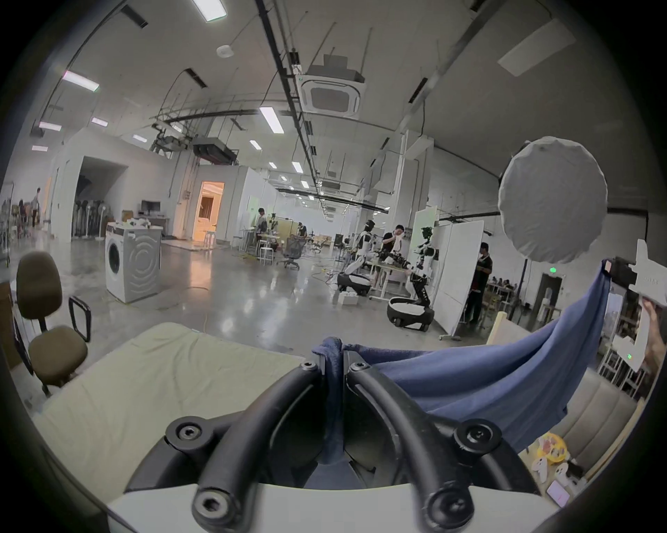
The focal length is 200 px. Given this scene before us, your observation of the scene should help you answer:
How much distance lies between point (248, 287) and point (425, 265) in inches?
111.42

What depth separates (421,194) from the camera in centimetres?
561.1

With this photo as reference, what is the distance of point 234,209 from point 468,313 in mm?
7495

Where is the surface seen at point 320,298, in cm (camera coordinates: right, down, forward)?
(-22.6, 55.6, 344.3)

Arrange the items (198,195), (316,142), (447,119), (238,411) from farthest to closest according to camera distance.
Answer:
(316,142)
(198,195)
(447,119)
(238,411)

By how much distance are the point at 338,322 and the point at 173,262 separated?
3723 millimetres

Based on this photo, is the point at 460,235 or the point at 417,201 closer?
the point at 460,235

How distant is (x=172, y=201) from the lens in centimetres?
522.0

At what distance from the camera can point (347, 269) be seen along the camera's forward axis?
4079mm

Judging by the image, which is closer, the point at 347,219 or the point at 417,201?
the point at 417,201

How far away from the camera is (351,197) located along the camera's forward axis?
7.516 m

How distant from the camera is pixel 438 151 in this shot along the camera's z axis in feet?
18.965

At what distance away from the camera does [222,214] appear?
616.8 centimetres

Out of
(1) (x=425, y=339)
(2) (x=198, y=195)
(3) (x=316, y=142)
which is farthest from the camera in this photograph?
(3) (x=316, y=142)

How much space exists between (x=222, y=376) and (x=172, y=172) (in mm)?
7970

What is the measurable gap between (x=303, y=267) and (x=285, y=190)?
10.676ft

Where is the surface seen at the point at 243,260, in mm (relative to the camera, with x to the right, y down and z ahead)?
(-2458, -181, 5033)

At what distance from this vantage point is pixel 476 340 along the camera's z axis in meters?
2.672

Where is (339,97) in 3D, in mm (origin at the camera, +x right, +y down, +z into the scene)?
(97, -2624, 2316)

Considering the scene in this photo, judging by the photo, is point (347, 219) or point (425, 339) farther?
point (347, 219)

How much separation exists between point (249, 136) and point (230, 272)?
228.66 inches

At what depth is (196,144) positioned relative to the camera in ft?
14.689

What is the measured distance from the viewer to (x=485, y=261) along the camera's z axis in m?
3.376
